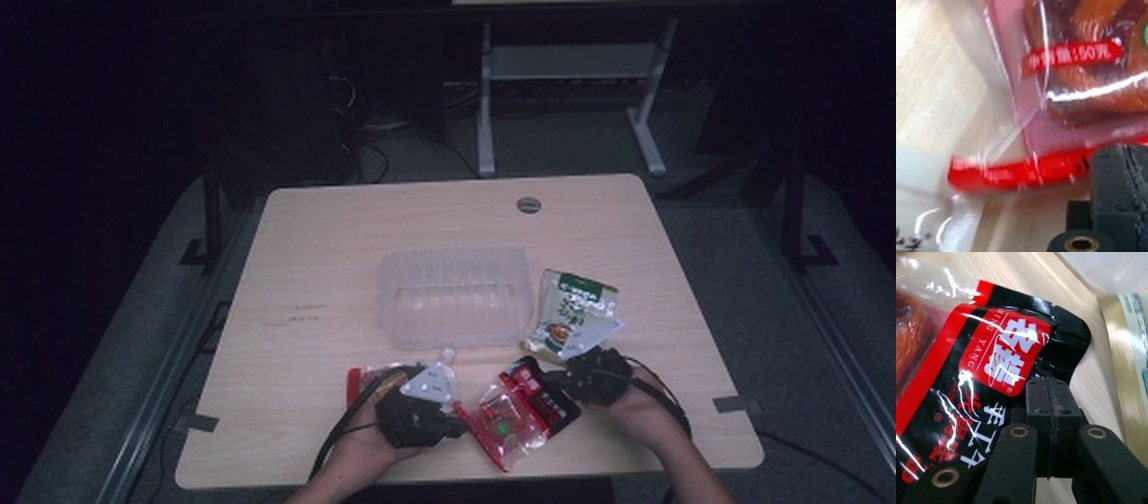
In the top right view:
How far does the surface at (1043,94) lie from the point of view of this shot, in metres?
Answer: 0.116 metres
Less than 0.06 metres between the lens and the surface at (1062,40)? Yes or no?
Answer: no
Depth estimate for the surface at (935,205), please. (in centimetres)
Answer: 11.2 centimetres
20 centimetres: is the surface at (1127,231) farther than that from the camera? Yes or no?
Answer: no
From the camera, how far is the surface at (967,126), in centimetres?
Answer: 13.3 centimetres
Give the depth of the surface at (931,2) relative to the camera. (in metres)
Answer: 0.155 metres
